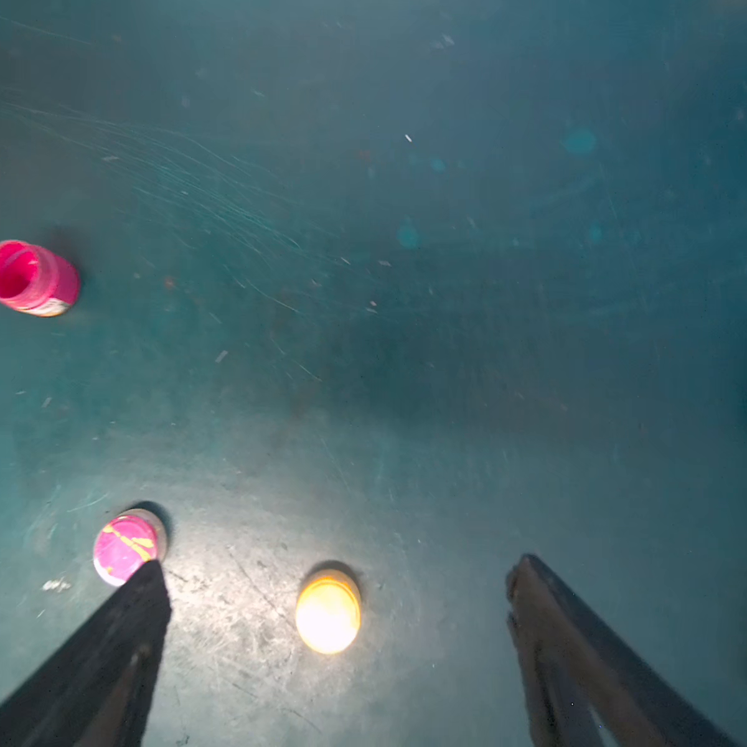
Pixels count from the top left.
[request] How far is the pink lid in front of your fingers, counting only the gripper's forward direction? Answer in a sentence.
[reply] Ignoring sideways offset, the pink lid is ahead of the fingertips along the approach axis by 8.9 cm.
[request] Lateral shift needed to align the end effector with the pink lid? Answer in a sentence.
[reply] The left/right gap between the gripper fingers and the pink lid measures 10.8 cm to the left.
